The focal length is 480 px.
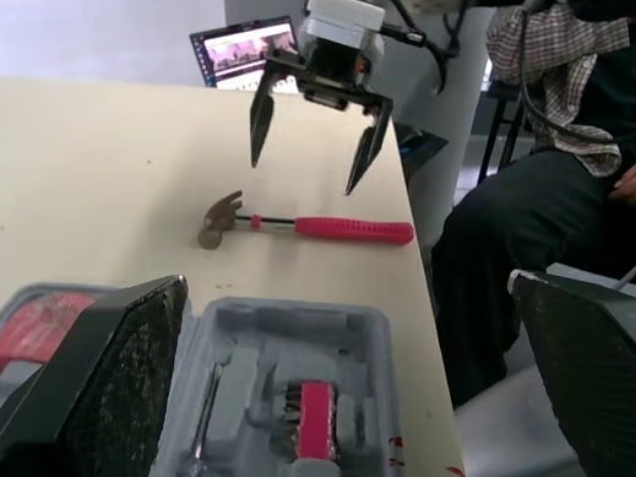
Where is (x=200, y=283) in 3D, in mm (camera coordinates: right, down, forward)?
(-84, 33, 344)

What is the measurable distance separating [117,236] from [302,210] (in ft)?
0.515

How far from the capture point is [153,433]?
0.267 feet

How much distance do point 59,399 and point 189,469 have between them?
0.184 meters

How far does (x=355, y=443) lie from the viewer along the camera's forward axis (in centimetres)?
23.7

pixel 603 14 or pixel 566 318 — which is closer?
pixel 566 318

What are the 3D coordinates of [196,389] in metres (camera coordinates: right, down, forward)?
(-0.064, 0.080, 0.253)

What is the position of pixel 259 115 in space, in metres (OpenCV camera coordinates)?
(-0.047, -0.098, 0.387)

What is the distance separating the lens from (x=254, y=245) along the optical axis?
385 millimetres

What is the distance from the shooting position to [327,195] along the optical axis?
1.492 ft

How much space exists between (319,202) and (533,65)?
0.713 meters

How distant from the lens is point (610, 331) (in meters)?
0.072

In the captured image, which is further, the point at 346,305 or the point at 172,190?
the point at 172,190

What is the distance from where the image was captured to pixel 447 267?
0.884 meters

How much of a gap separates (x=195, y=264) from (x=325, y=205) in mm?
136

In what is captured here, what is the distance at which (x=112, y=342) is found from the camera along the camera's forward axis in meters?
0.067

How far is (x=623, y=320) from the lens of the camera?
7.2 cm

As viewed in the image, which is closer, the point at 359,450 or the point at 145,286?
the point at 145,286

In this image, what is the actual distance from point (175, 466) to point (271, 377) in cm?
6.8

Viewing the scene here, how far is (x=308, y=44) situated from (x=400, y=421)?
0.841ft

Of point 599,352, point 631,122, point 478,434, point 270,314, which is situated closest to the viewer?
point 599,352

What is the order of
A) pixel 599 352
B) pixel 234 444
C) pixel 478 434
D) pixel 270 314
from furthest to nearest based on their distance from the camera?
pixel 478 434, pixel 270 314, pixel 234 444, pixel 599 352

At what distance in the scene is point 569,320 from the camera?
84 mm
